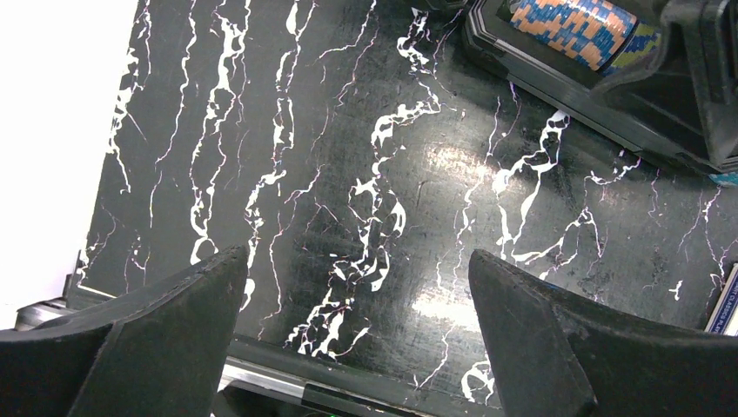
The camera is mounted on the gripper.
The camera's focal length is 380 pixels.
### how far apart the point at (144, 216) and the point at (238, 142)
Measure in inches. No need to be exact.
4 inches

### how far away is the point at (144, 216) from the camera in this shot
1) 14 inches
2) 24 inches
1) 14 inches

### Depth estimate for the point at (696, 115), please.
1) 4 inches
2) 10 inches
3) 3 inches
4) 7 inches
4) 7 inches

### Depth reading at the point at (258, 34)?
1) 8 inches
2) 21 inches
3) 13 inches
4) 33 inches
3) 13 inches

